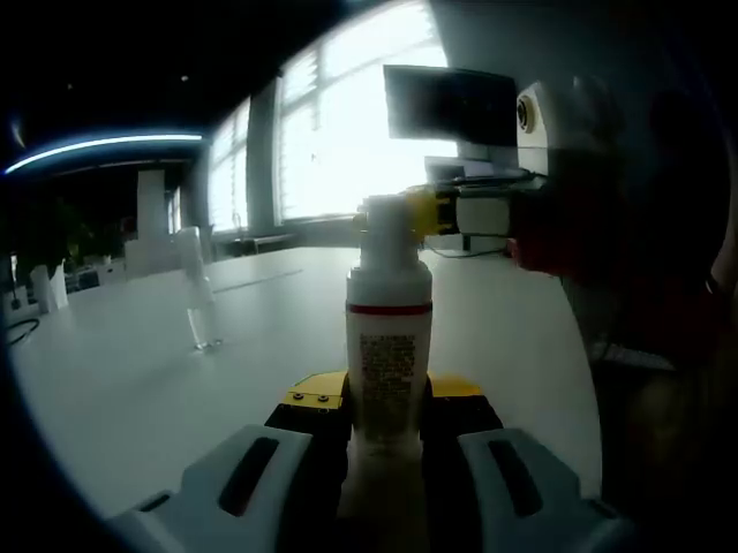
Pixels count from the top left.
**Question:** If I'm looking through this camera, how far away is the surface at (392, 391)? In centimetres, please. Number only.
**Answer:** 7.9

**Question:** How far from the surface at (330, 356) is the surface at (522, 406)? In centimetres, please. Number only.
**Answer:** 15.1

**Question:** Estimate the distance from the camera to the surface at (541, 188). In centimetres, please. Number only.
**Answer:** 11.0

